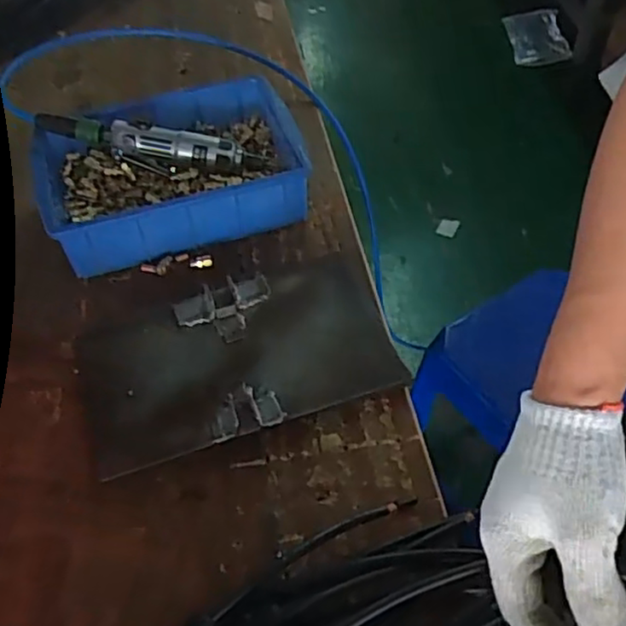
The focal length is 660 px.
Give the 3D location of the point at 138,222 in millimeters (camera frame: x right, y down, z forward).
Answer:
(-181, -94, 689)

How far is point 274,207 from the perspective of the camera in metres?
0.738

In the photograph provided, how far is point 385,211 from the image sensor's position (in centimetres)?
181.8

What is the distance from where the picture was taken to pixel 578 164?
6.043 ft

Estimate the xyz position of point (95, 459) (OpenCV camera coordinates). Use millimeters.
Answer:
(-193, 129, 587)

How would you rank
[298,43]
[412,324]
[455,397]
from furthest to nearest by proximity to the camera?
[298,43] > [412,324] > [455,397]

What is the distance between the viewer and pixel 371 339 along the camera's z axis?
2.181ft

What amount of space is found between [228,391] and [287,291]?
127 millimetres

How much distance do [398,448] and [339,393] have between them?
75 mm

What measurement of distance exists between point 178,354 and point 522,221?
54.61 inches

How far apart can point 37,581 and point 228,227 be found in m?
0.393

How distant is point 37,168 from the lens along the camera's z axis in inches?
29.76

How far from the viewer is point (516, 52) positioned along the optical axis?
2.291 m

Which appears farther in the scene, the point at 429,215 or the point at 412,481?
the point at 429,215

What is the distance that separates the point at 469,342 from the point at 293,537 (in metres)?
0.564

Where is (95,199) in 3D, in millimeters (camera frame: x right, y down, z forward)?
(-252, -131, 769)

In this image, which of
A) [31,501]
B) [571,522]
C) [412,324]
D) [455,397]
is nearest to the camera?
[571,522]

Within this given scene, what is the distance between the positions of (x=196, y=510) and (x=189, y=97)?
502mm

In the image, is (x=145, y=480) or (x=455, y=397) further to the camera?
(x=455, y=397)

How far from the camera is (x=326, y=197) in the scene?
81.6cm

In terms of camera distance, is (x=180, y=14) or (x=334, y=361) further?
(x=180, y=14)

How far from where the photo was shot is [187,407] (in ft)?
2.048

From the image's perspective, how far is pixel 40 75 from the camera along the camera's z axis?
937 mm
